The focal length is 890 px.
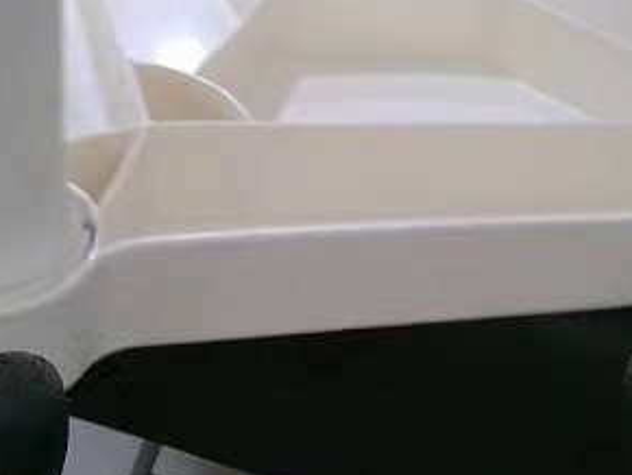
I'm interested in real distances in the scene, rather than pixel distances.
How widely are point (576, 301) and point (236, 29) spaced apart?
0.148 meters

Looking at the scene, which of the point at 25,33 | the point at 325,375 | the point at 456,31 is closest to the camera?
the point at 25,33

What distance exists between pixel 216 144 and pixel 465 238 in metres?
0.068

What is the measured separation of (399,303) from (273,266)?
0.039m

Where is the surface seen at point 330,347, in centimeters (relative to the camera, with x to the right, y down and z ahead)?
(0.4, 3.2, 25.3)

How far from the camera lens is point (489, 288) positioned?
0.240 m

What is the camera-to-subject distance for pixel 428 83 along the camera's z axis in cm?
34.7

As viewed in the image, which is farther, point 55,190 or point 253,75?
point 253,75

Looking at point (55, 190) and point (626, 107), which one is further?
point (626, 107)

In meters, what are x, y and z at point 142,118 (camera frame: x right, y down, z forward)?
(-0.045, -0.031, 0.231)

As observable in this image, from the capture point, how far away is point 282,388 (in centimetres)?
26.3

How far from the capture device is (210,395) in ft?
0.883

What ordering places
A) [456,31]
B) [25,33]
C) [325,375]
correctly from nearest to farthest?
[25,33]
[325,375]
[456,31]

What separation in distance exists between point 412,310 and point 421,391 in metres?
0.032

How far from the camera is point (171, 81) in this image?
0.260 meters

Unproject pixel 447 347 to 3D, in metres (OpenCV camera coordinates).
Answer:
(0.037, 0.031, 0.250)

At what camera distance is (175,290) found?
21.2cm

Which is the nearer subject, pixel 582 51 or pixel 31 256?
pixel 31 256

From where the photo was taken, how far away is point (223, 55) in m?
0.302

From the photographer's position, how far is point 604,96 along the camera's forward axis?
345 mm

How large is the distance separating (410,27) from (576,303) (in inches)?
5.65

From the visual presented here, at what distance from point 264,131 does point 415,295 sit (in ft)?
0.190

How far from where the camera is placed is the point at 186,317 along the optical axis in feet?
0.715
